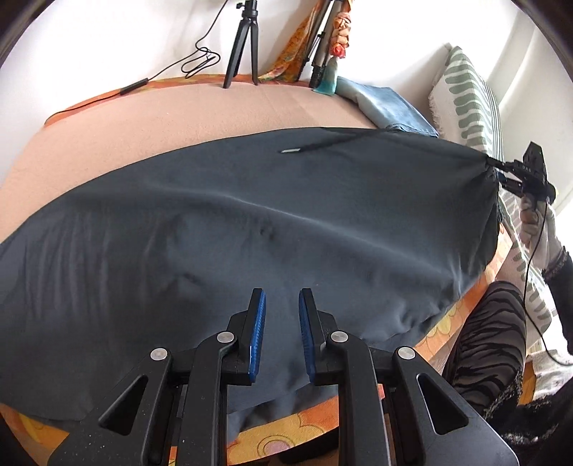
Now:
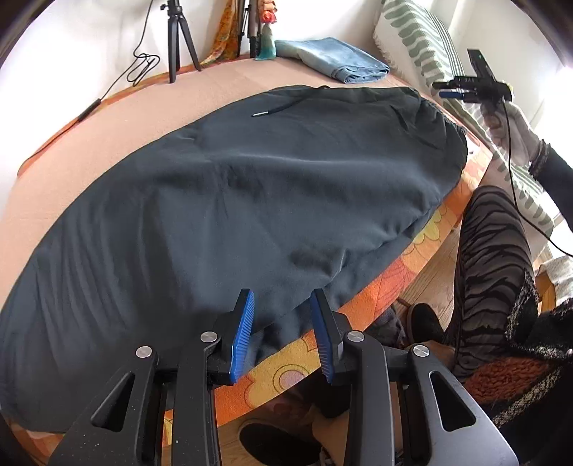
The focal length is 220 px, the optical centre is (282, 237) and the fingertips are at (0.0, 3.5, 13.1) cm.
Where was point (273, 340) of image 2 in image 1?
[265, 414]
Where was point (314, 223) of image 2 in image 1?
[338, 303]
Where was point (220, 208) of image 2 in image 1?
[245, 258]
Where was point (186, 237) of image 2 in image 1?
[199, 280]
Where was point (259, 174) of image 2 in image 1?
[296, 234]
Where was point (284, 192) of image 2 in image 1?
[316, 260]
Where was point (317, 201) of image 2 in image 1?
[345, 278]
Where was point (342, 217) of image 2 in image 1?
[367, 301]
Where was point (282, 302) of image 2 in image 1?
[285, 382]
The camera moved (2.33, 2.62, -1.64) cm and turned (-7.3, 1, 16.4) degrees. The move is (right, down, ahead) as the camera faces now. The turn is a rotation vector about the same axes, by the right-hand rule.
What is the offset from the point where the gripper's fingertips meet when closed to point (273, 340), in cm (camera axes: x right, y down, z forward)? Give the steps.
Match in image 1: (265, 414)
Lens distortion: too large to triangulate
Estimated depth ~ 13.7 cm
Right of the camera ~ -0.6 cm
Down from the camera ~ 7.0 cm
From the fingertips = (right, down, depth) - fingertips = (-0.6, 7.0, 13.7) - (0.0, 3.5, 13.1) = (-0.6, 3.5, 0.6) cm
Between the fingers? no
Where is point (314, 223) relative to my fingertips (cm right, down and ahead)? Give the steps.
Match in image 1: (338, 303)
Lens distortion: too large to triangulate
Estimated depth ~ 17.9 cm
Right of the camera = (x - centre x) * depth / focal length = (314 - 282) * 17.9 / 220 = 2.6 cm
Down from the camera = (y - centre y) * depth / focal length = (223 - 237) * 17.9 / 220 = -1.1 cm
From the fingertips = (right, down, depth) - fingertips = (2.6, -1.1, 17.9) - (0.0, 3.5, 13.1) = (2.6, -4.6, 4.8) cm
Between the fingers? no
